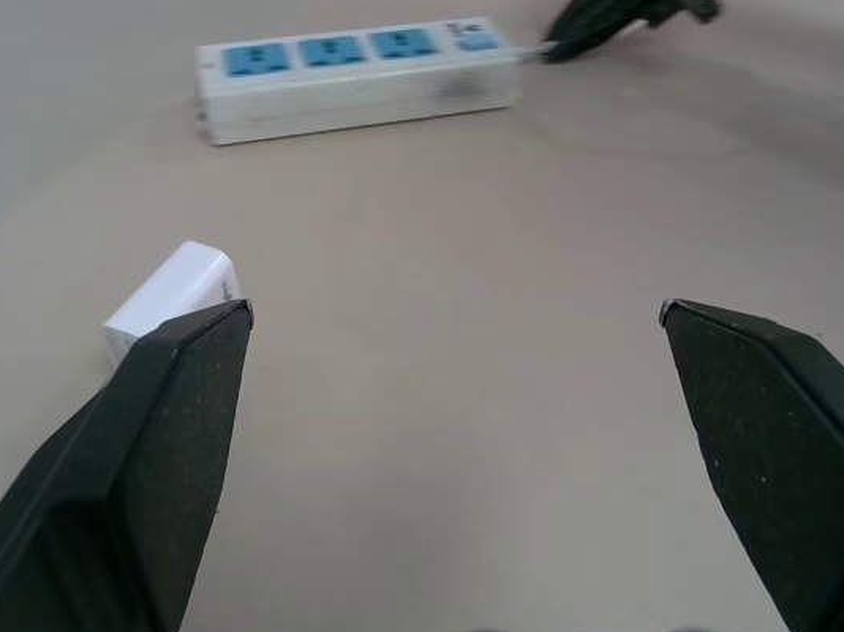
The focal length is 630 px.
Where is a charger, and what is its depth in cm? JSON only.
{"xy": [176, 288], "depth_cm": 20.8}
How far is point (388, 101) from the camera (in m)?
0.339
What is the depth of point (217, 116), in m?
0.317
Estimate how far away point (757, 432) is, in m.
0.075
